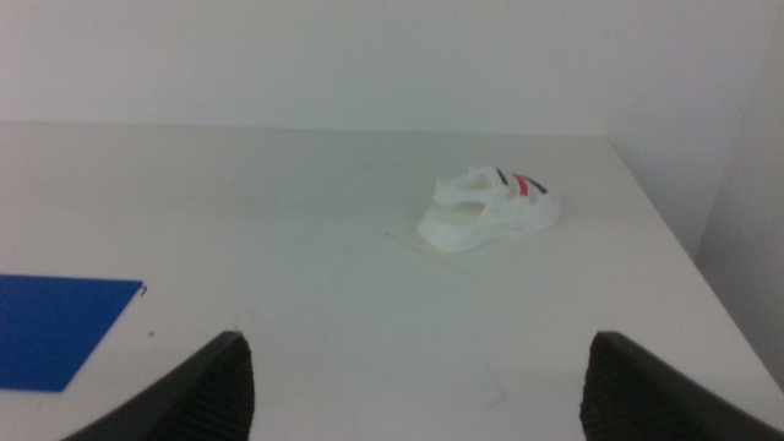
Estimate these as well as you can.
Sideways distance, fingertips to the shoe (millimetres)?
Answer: Right by 68 mm.
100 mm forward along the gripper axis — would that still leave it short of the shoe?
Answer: Yes.
